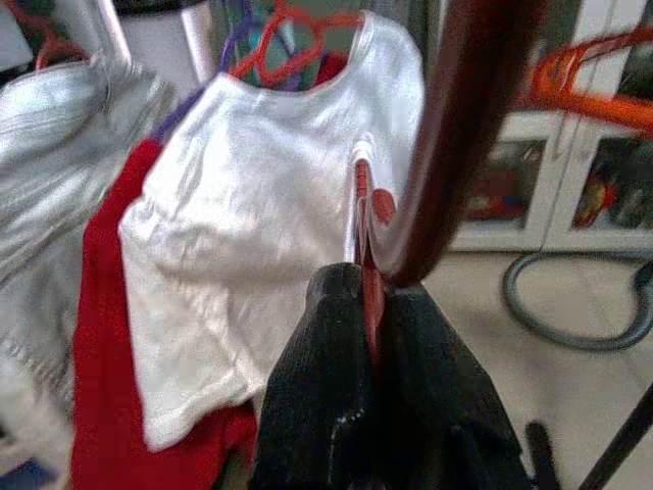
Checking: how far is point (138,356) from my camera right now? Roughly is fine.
12 inches
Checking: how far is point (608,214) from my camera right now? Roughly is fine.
43 inches
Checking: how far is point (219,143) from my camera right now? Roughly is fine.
11 inches
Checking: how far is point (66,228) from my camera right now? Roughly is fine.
15 inches
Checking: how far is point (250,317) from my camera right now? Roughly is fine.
13 inches
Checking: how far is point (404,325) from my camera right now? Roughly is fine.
3 inches
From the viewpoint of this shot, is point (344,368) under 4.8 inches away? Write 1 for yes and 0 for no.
1
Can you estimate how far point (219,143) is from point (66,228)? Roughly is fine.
8 inches
